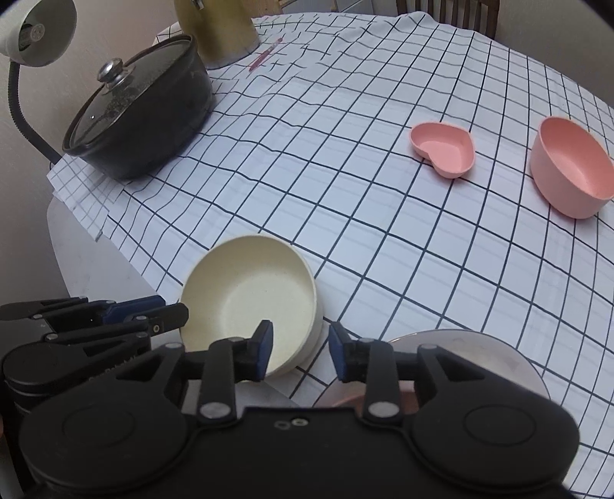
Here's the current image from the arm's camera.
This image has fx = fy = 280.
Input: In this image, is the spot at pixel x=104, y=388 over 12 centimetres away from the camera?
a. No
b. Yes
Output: a
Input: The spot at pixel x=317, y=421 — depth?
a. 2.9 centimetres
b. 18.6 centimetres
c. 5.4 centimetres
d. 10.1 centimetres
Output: c
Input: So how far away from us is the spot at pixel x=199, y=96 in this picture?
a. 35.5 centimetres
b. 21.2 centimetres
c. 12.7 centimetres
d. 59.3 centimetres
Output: a
